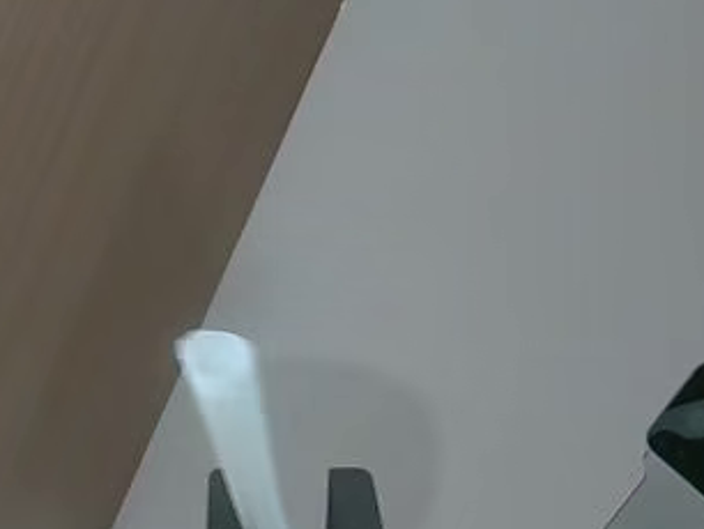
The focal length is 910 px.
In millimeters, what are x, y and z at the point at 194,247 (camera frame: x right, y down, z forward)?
(-136, -15, 774)

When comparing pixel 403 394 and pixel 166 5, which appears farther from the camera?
pixel 403 394

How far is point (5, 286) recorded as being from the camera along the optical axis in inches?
21.90

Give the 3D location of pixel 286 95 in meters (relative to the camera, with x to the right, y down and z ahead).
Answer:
(-0.060, -0.149, 0.810)

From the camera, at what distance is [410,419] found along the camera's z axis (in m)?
0.771

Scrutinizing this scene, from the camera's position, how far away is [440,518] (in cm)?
76.1

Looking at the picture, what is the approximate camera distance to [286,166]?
0.811 metres

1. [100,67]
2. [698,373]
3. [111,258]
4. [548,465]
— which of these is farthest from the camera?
[548,465]

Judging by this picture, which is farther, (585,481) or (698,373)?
(585,481)

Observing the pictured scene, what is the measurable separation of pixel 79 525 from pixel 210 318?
0.739 ft

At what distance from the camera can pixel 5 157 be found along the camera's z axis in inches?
19.93

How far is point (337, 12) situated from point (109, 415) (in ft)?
1.341

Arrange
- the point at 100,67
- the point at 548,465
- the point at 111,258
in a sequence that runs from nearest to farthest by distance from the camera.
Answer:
1. the point at 100,67
2. the point at 111,258
3. the point at 548,465

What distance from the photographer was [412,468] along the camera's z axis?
30.27 inches

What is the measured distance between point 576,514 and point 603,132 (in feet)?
0.985

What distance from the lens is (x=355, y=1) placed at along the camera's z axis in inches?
31.33

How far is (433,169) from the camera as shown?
0.769 m

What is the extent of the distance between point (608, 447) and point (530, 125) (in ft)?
0.856

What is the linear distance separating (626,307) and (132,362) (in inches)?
15.86

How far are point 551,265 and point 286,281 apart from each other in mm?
227

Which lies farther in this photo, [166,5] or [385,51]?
[385,51]

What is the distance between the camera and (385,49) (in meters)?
0.786

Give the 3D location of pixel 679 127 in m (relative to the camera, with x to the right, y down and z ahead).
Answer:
(0.244, -0.102, 0.712)
